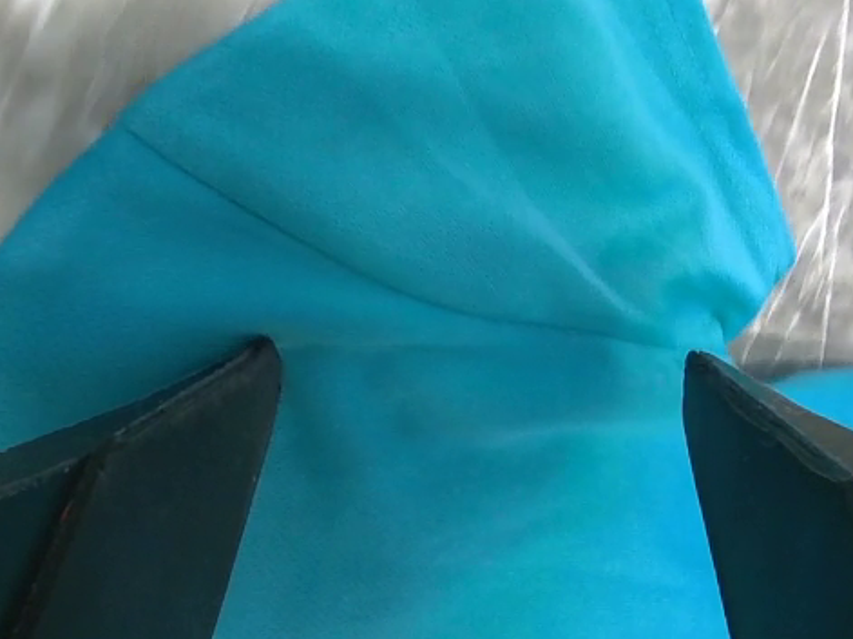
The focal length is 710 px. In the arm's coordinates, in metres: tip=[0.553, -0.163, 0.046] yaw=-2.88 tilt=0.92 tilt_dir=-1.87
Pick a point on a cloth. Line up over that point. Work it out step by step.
Cloth: at (468, 174)
Spot straight below the gripper: (421, 341)
Gap right in the image ≈ 0.011 m
Gap up in the image ≈ 0.040 m
Image right, in the arm's axes = (cos(yaw), sin(yaw)) = (cos(-2.88), sin(-2.88)) = (-0.966, -0.259)
Image up, in the arm's axes = (-sin(yaw), cos(yaw)) = (0.259, -0.966)
Move = gap right * image right + gap up * image up = 0.011 * (-0.966, -0.259) + 0.040 * (0.259, -0.966) = (0.000, -0.041) m
New position = tip + move = (0.553, -0.163) + (0.000, -0.041) = (0.553, -0.204) m
Length of the move = sqrt(0.000^2 + (-0.041)^2) = 0.041 m
Lined up before the move (within 0.02 m)? 0.041 >= 0.02, so no
